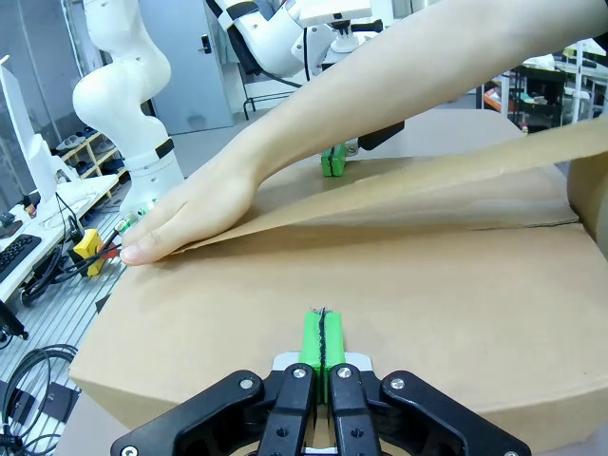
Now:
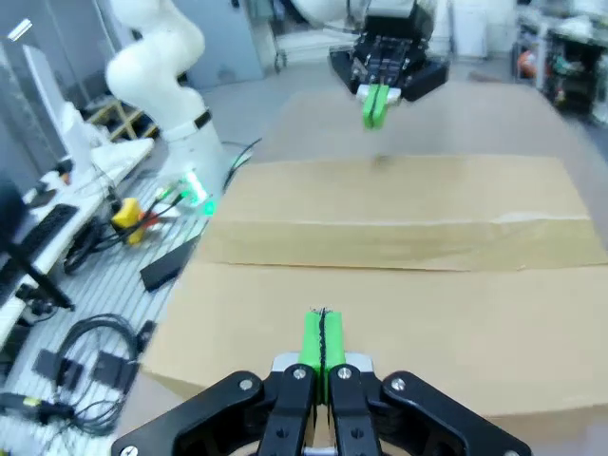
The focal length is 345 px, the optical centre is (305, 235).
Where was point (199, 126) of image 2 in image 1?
[160, 155]
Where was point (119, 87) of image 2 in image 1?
[83, 108]
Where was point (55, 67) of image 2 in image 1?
[30, 105]
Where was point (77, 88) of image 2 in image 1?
[50, 128]
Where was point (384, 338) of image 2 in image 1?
[343, 333]
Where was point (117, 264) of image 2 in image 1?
[75, 296]
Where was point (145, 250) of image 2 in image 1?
[103, 282]
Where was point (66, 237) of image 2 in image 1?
[27, 267]
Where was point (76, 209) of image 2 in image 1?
[38, 240]
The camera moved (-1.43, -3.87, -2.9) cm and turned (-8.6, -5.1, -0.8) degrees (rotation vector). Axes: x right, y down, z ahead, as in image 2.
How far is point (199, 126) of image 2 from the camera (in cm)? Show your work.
In image 1: (160, 155)
Lens distortion: too large to triangulate
Depth by eye ≈ 67.1 cm
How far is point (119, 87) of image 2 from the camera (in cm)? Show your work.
In image 1: (83, 108)
Lens distortion: too large to triangulate
Depth by eye ≈ 50.8 cm
